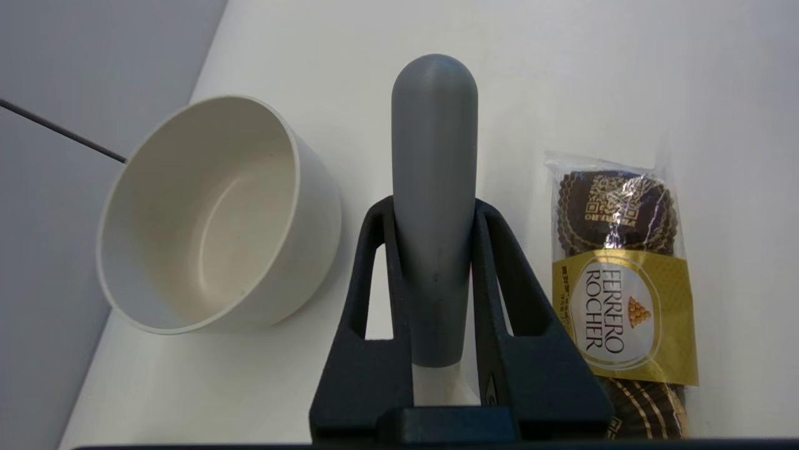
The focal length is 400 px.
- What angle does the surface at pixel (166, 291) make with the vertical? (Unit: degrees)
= 4
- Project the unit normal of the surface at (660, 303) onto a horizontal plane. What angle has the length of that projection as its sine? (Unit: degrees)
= 34
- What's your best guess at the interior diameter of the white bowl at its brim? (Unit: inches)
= 4.4
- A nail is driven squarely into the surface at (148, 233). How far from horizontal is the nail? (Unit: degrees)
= 6
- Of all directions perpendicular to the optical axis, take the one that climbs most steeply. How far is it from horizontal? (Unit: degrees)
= 28
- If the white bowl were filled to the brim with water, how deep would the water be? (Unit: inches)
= 2.1
